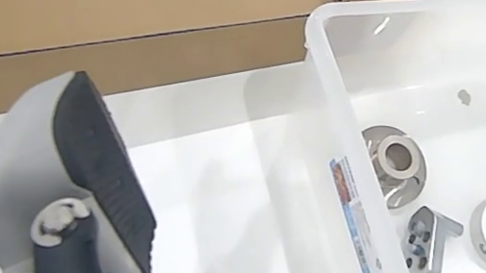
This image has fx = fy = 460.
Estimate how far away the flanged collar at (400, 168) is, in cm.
30.3
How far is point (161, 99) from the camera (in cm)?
29.2
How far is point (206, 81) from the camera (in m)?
0.305
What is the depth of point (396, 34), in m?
0.287
